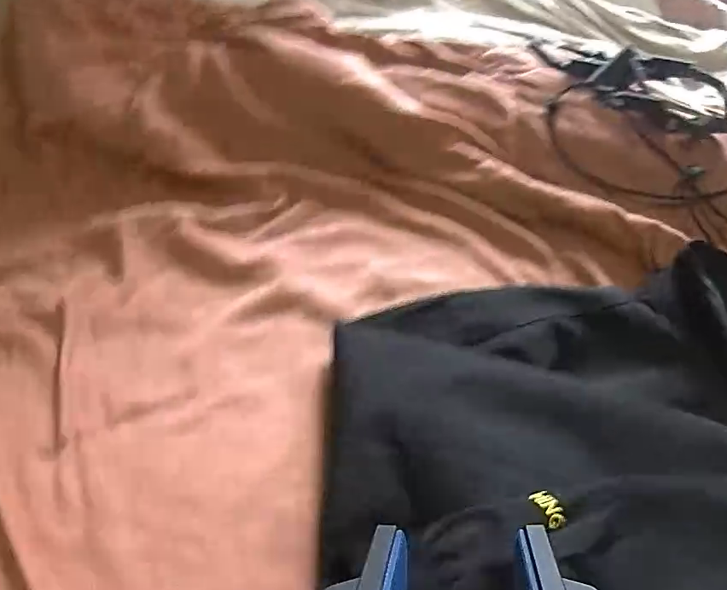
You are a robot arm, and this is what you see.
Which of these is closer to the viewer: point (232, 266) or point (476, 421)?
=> point (476, 421)
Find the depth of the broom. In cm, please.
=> no broom in view
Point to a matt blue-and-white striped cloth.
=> no matt blue-and-white striped cloth in this image
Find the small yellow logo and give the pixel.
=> (548, 508)
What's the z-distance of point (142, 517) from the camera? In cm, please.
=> 21.8
